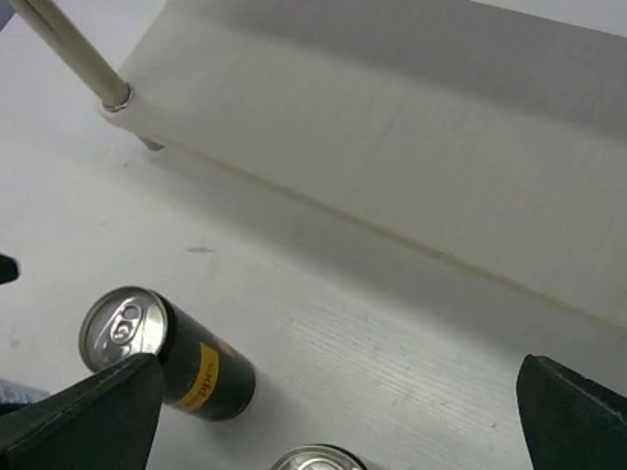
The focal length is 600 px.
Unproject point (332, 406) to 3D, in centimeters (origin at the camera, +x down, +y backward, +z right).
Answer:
(12.4, -42.5, 1.4)

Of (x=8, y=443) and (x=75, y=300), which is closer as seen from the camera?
(x=8, y=443)

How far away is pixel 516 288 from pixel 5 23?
0.715 m

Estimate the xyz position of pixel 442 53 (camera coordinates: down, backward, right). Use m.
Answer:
(-0.133, -0.450, 0.095)

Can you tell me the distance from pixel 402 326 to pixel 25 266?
0.356 metres

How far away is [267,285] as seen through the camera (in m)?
0.483

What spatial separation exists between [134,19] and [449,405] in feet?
1.706

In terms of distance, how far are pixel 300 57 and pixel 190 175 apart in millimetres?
148

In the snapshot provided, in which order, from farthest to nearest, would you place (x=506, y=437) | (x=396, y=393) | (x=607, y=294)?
(x=396, y=393), (x=506, y=437), (x=607, y=294)

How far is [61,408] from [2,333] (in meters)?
0.493

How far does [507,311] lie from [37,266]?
41.6 centimetres

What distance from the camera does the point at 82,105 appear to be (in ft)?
2.068

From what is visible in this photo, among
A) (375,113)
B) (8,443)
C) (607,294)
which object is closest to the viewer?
(8,443)

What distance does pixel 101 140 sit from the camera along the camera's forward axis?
0.603 m

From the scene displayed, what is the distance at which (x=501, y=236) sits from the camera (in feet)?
1.237

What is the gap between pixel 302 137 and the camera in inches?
17.87

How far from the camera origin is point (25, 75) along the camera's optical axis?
26.65 inches

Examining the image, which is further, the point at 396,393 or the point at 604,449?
the point at 396,393

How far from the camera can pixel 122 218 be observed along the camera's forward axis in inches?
21.81

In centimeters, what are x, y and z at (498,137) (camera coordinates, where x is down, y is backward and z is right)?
(-6.6, -40.8, 12.6)

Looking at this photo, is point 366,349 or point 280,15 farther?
point 280,15

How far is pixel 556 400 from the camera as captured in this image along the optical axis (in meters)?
0.117

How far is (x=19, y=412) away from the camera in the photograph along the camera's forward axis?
0.103 m
